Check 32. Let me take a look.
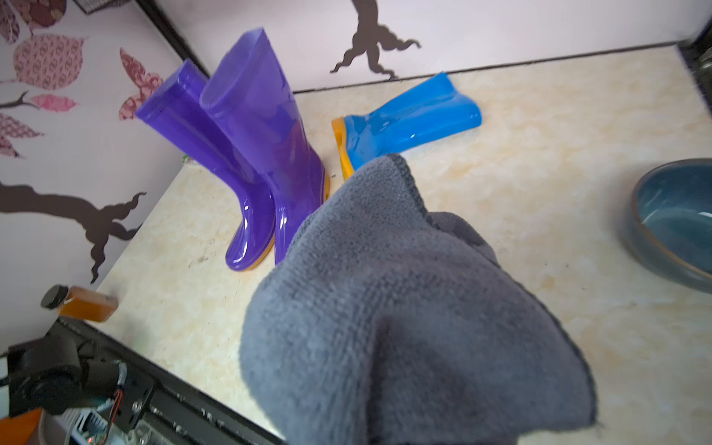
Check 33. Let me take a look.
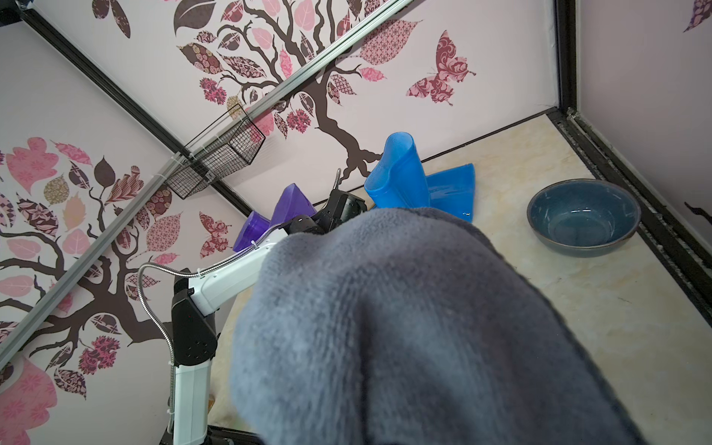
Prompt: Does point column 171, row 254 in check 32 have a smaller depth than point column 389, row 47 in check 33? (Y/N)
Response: Y

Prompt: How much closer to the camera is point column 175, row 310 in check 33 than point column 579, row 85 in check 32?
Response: 10 centimetres

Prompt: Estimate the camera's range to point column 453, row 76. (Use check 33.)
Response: 73 centimetres

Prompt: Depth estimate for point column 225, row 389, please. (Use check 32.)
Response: 39 centimetres

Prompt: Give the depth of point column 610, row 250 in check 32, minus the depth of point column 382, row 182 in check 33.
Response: -17 centimetres

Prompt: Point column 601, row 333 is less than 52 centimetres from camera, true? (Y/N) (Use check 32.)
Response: Y

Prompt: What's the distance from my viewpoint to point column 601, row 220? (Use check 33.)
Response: 47 centimetres

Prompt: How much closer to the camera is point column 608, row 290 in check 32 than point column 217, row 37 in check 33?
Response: 39 centimetres

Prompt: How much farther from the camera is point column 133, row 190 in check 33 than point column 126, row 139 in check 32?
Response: 14 centimetres

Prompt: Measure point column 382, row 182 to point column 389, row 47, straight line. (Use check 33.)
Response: 43 centimetres

